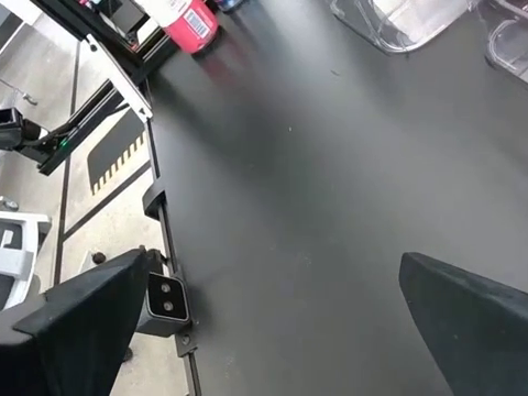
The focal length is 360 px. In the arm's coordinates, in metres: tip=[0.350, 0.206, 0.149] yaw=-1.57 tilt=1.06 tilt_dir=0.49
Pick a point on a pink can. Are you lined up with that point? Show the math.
Pink can: pixel (186, 18)
Where the gripper would land if lowered vertically: (421, 329)
Gap right in the image ≈ -0.183 m
Gap up in the image ≈ 0.401 m
Image right, in the arm's axes = (cos(yaw), sin(yaw)) = (cos(-1.57), sin(-1.57)) = (0.001, -1.000)
Image up, in the arm's axes = (-sin(yaw), cos(yaw)) = (1.000, 0.001)
Move = gap right × image right + gap up × image up = -0.183 × (0.001, -1.000) + 0.401 × (1.000, 0.001) = (0.401, 0.183) m
Target = tip + move = (0.350, 0.206) + (0.401, 0.183) = (0.751, 0.389) m
Length of the move = √(0.401² + 0.183²) = 0.441 m
Lined up (within 0.02 m)? 0.441 ≥ 0.02, so no
